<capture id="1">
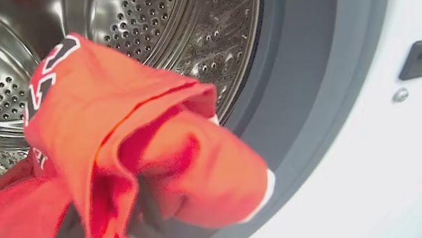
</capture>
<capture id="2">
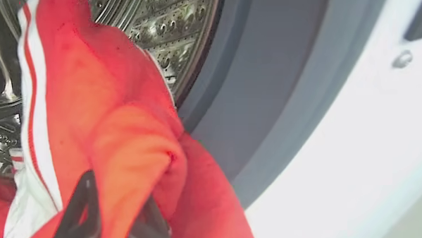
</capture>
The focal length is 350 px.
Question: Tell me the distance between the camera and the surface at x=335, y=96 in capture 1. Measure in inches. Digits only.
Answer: 8.6

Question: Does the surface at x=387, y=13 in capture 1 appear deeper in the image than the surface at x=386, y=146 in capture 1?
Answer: no

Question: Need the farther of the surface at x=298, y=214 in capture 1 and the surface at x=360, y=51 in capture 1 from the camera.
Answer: surface at x=298, y=214 in capture 1

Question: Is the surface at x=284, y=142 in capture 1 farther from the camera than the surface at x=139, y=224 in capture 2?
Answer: yes

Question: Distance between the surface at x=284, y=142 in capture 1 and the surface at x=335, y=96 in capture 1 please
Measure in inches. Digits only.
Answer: 1.9

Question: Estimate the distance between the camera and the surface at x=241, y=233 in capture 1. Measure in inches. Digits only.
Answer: 10.2

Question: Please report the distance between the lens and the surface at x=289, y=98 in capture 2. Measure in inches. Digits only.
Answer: 7.6

